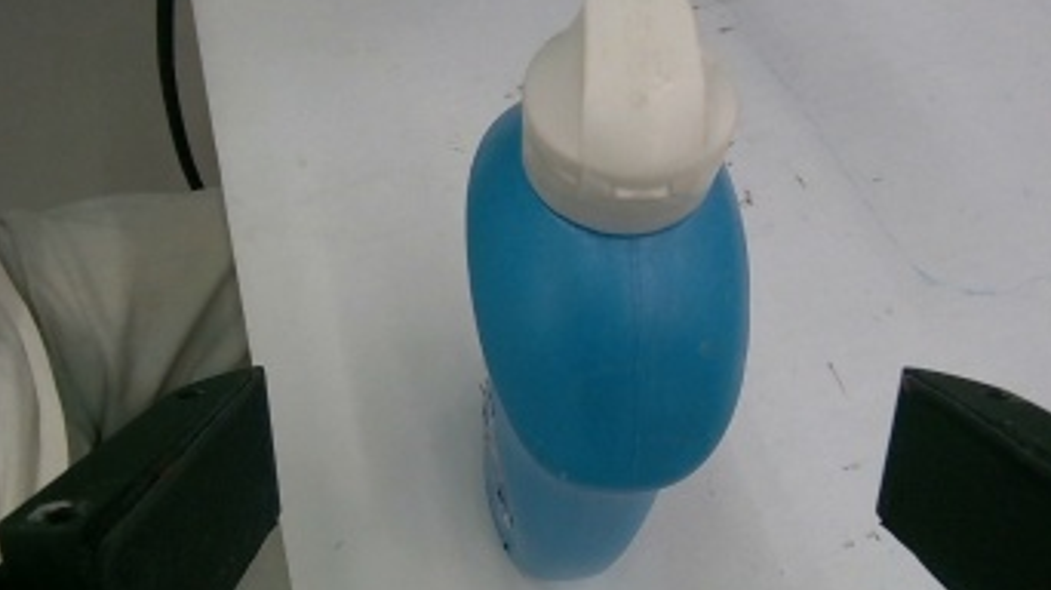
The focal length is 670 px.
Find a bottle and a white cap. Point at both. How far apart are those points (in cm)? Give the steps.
Bottle: pixel (603, 225), depth ~ 10.3 cm
White cap: pixel (631, 106), depth ~ 9.1 cm
Difference in the image plane ~ 1.4 cm
Depth difference = 10.3 - 9.1 = 1.2 cm
Total distance = sqrt(difference in the image plane**2 + depth difference**2) = sqrt(1.4**2 + 1.2**2) = 1.8 cm
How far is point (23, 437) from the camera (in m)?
0.363
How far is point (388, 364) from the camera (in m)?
0.290
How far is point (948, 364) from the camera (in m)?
0.292
